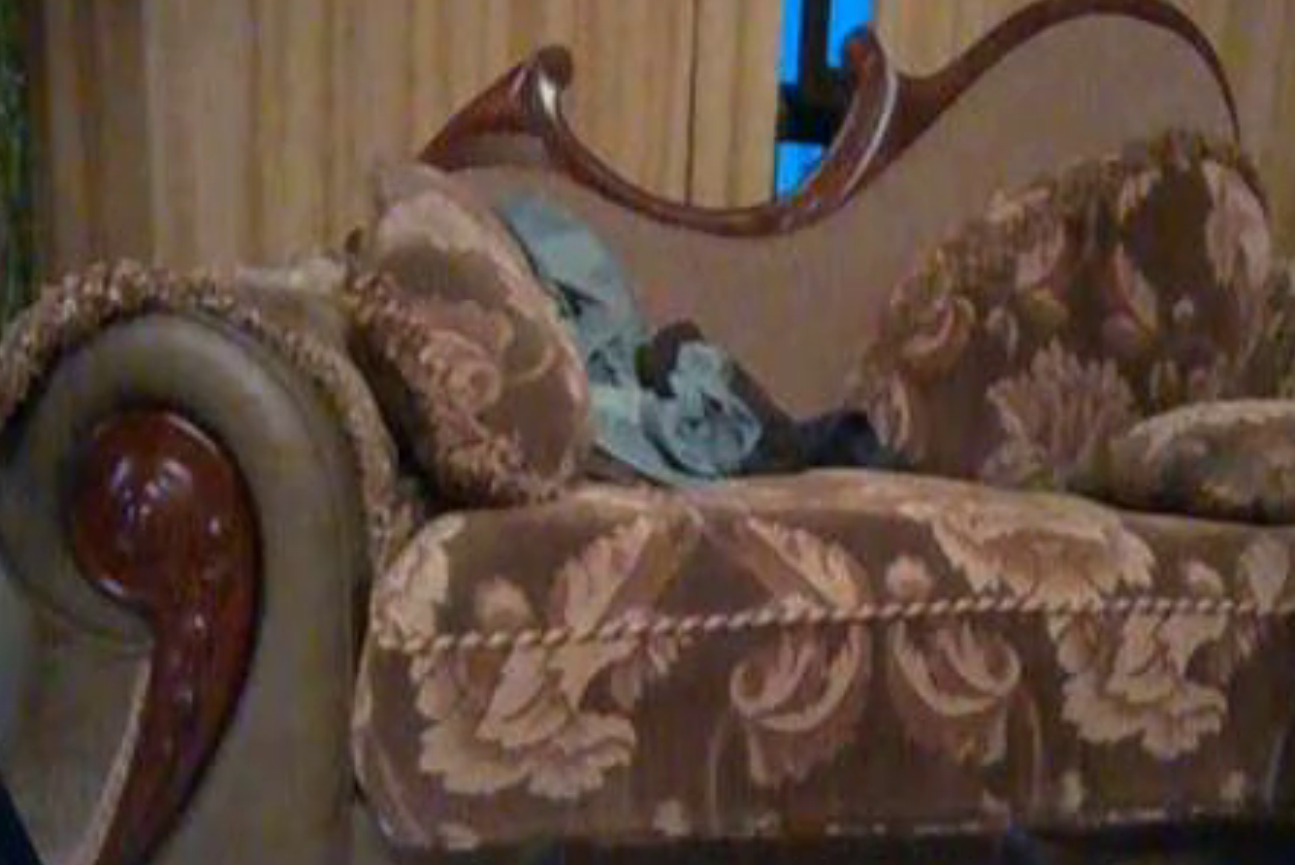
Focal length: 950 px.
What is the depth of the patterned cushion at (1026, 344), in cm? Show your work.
Real span ≈ 75.2 cm
Edges: (877, 426), (1265, 214)
Span in the image = √((1265 − 877)² + (426 − 214)²) = 442 px
Distance = focal length × real span ÷ span in the image = 950 × 75.2 ÷ 442 = 161.6 cm
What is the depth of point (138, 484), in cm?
81.0
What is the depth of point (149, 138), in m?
2.03
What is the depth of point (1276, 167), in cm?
264.1
